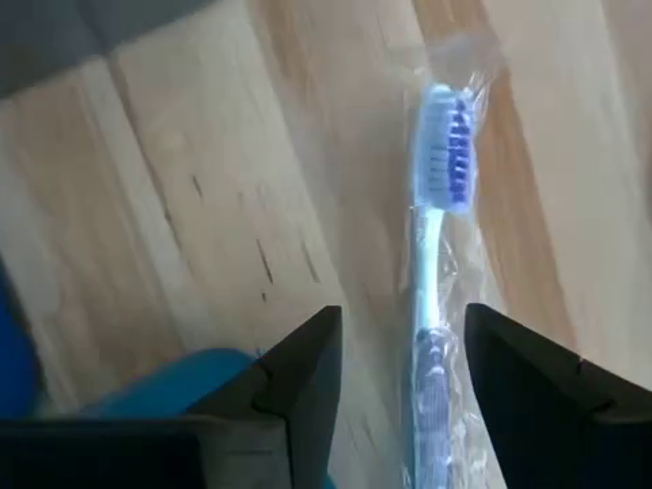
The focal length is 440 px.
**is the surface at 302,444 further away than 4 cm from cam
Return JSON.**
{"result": true}

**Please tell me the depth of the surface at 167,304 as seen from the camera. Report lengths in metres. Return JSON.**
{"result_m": 0.150}

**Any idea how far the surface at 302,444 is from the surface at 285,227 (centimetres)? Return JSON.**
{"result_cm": 7.9}

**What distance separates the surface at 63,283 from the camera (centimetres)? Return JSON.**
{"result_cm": 15.7}

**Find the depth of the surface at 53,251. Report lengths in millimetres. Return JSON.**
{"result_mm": 155}

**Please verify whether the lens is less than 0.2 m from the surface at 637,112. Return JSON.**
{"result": true}

